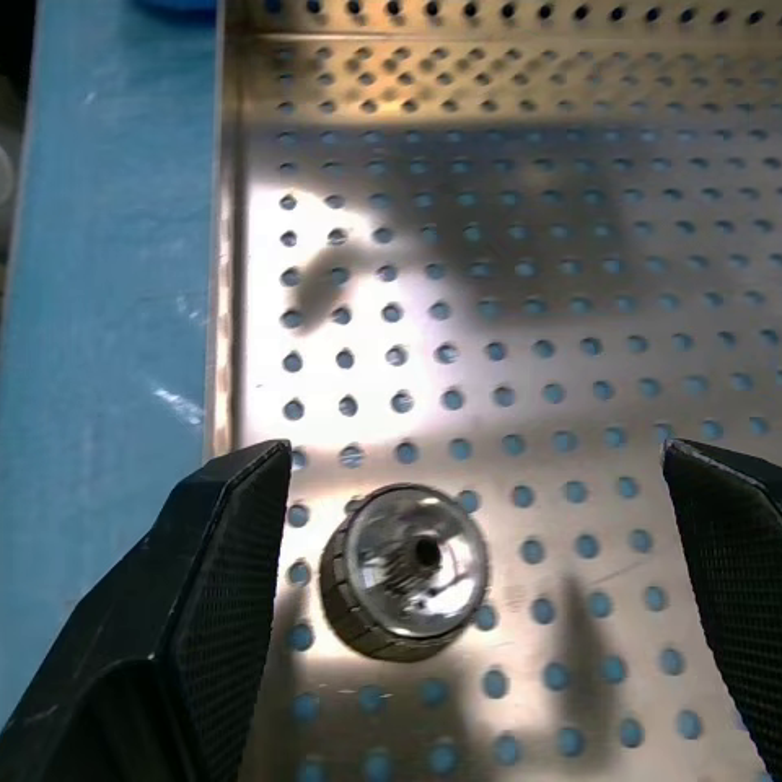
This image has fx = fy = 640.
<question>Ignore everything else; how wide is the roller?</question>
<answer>About 3.3 cm, judging by the image.</answer>
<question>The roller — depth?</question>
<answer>The depth is 13.0 cm.</answer>
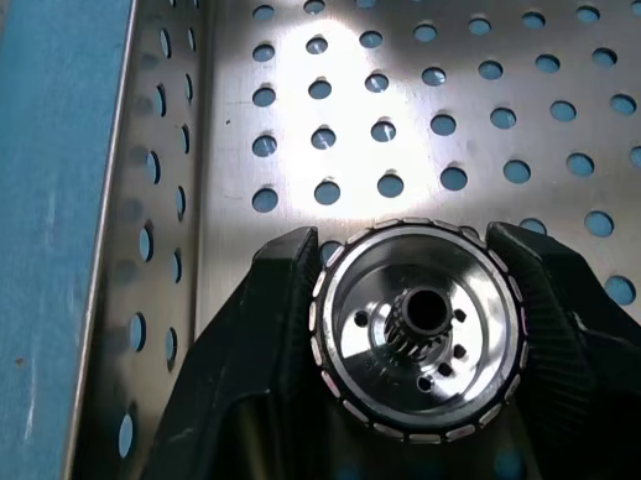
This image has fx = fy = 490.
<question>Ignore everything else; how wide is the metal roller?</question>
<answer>About 3.4 cm, judging by the image.</answer>
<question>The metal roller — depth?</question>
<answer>The depth is 7.7 cm.</answer>
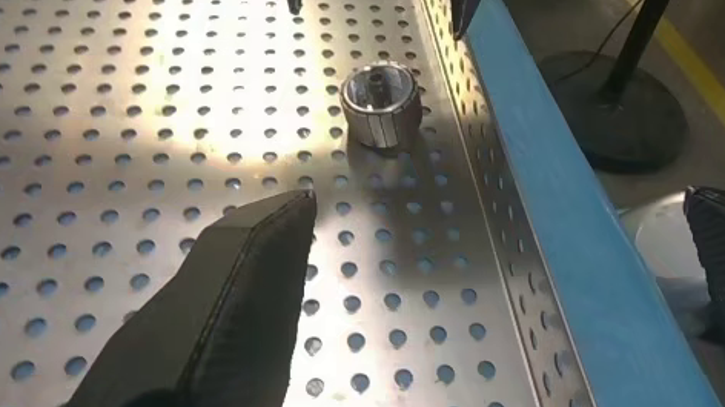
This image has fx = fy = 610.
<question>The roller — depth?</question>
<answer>The depth is 25.6 cm.</answer>
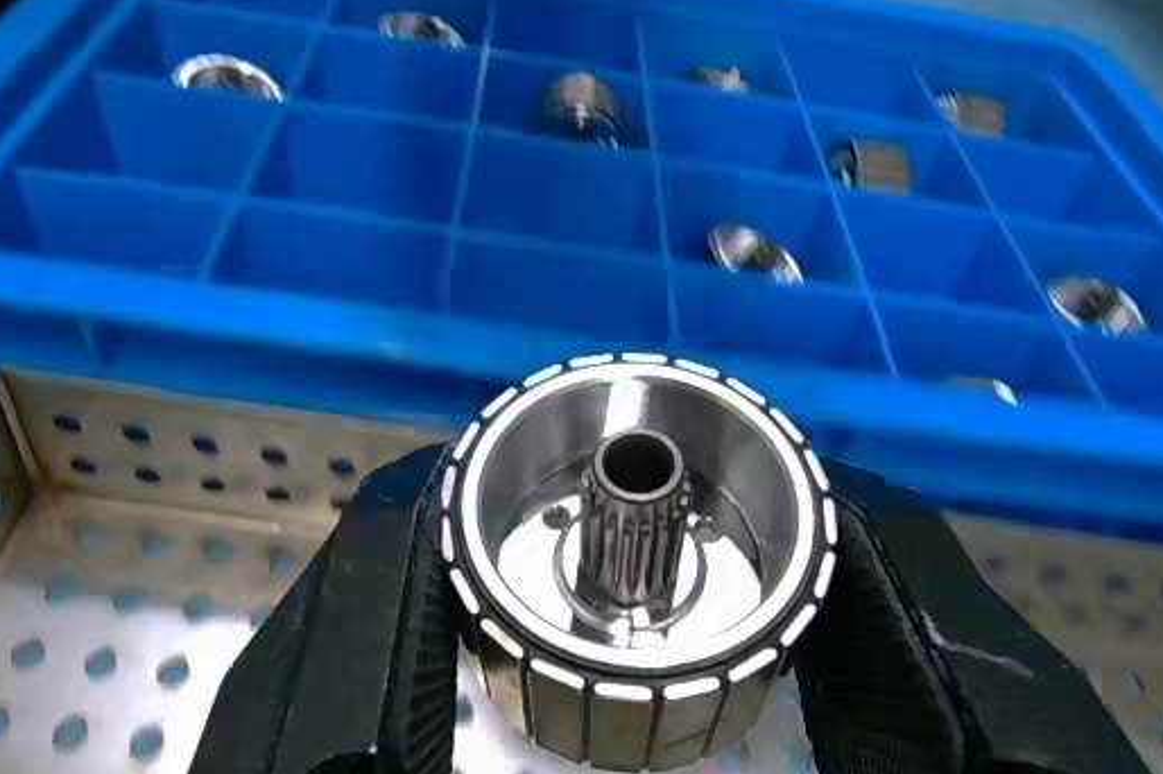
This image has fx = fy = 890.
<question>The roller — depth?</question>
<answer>The depth is 7.7 cm.</answer>
